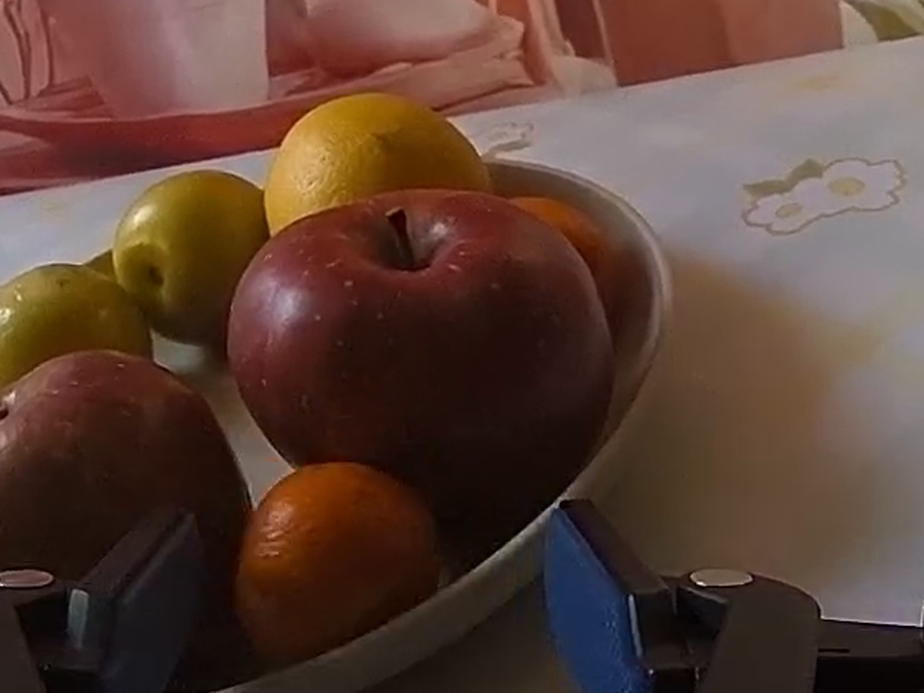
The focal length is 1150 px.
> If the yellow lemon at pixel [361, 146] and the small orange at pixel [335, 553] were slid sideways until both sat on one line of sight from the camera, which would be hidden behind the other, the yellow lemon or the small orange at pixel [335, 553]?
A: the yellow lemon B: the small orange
A
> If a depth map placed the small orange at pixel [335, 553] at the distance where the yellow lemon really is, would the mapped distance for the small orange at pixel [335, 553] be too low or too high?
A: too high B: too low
A
